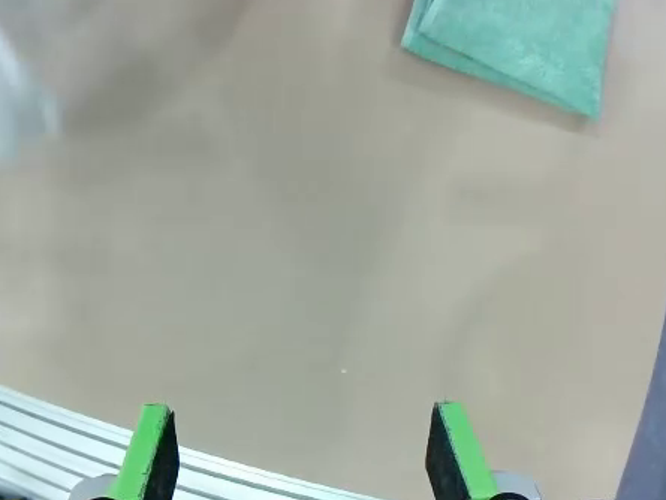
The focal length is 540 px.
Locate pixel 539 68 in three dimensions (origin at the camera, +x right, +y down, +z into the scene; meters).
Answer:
(0.176, -0.154, 0.421)

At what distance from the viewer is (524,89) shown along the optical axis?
427 millimetres

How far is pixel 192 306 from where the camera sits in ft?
1.517

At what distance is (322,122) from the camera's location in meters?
0.460

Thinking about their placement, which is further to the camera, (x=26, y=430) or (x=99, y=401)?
(x=26, y=430)

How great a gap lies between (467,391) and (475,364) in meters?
0.023

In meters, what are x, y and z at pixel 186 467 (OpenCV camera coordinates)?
(-0.172, 0.259, 0.591)

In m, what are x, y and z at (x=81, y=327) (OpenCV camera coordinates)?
(-0.238, 0.072, 0.473)

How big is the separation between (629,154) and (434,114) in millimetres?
181

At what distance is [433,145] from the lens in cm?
45.0

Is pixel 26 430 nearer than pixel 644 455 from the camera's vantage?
Yes

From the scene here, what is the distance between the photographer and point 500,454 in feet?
1.403

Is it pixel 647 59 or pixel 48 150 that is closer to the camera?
pixel 647 59

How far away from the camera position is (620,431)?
417 mm

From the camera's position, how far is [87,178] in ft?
1.576

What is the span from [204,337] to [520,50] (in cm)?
37.0

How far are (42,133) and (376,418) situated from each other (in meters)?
0.427

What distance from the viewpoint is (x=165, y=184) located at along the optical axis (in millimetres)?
472

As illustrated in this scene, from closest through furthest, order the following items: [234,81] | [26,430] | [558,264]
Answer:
[558,264], [234,81], [26,430]

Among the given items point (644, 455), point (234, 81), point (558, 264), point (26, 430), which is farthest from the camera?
point (644, 455)

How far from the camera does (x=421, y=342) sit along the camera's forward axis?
17.36 inches

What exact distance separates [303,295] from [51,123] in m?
0.312

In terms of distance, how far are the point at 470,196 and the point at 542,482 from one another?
10.09 inches
